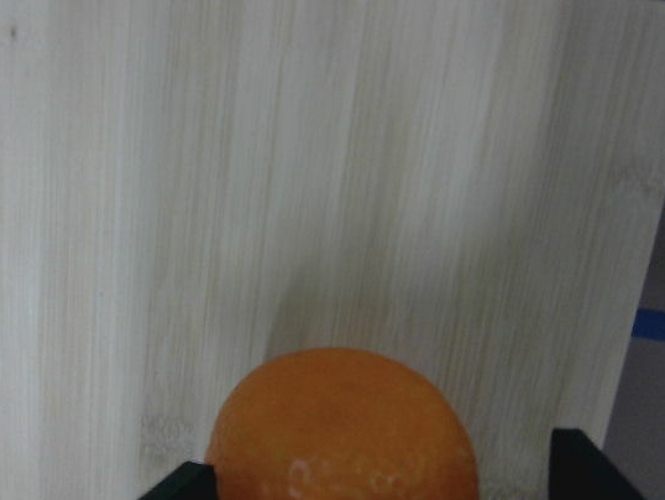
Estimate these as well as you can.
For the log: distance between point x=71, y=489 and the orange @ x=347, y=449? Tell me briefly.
Roughly 133mm.
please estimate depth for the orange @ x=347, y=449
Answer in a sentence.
The depth is 120mm.
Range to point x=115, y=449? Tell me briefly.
Close to 195mm.
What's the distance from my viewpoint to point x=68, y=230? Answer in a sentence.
Point x=68, y=230 sits about 177mm away.
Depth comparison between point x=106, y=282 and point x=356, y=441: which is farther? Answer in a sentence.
Point x=106, y=282 lies farther out.
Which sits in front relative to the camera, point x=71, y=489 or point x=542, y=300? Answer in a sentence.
Point x=542, y=300 is closer to the camera.
